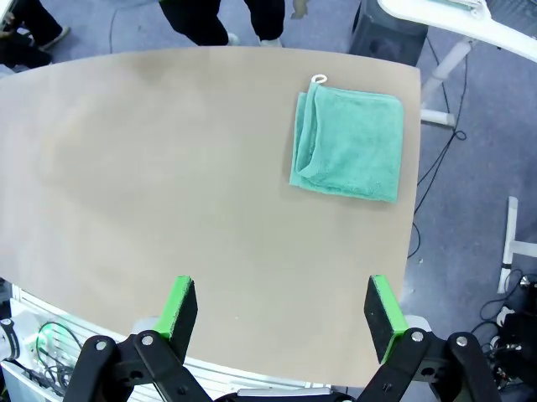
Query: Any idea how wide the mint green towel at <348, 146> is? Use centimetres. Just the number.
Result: 17.9
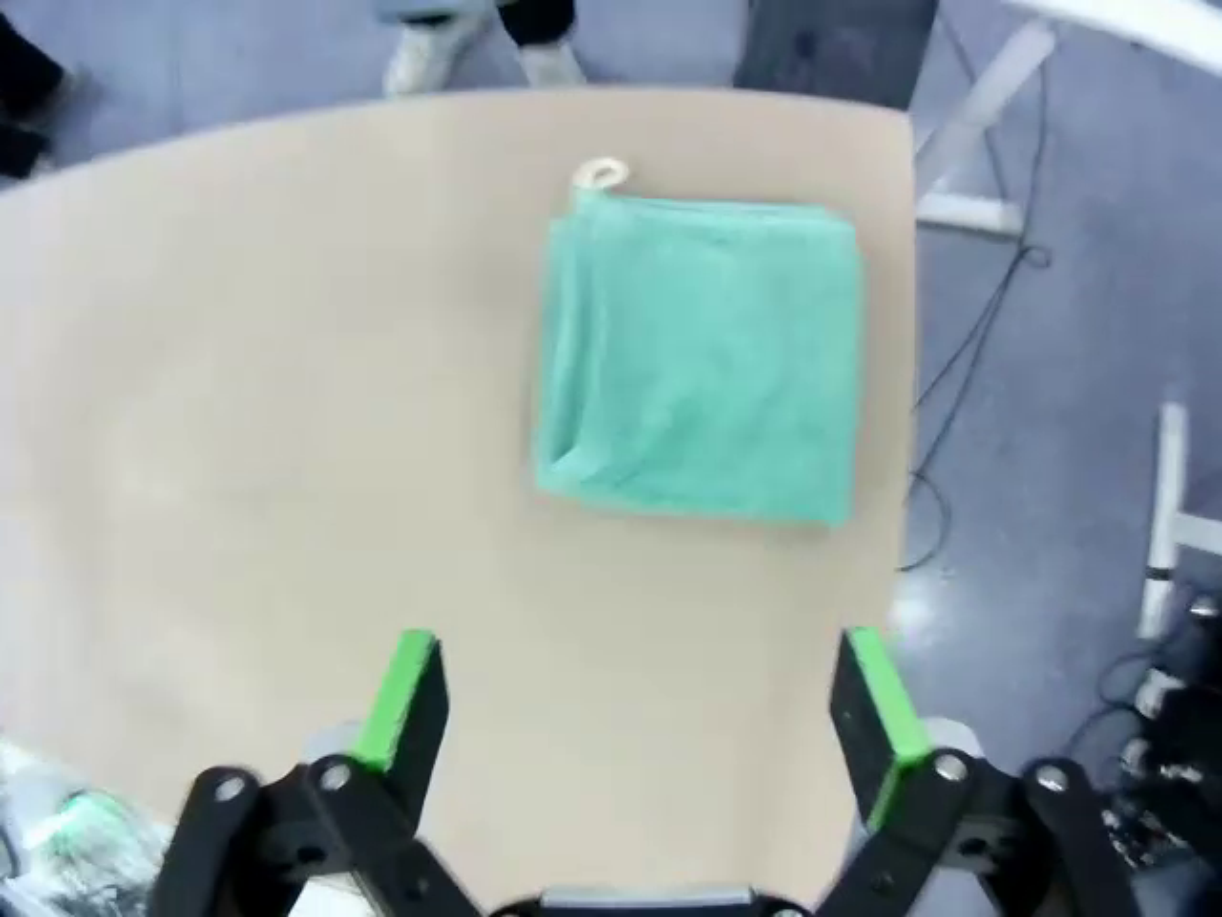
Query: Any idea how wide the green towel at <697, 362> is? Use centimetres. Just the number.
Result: 18.1
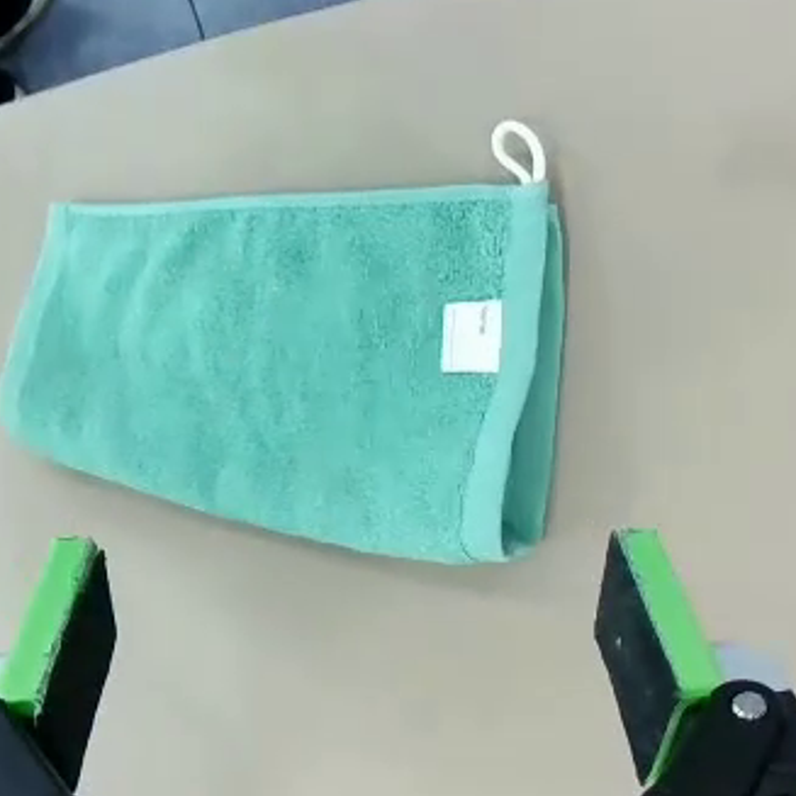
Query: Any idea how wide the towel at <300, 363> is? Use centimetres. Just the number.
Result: 17.3
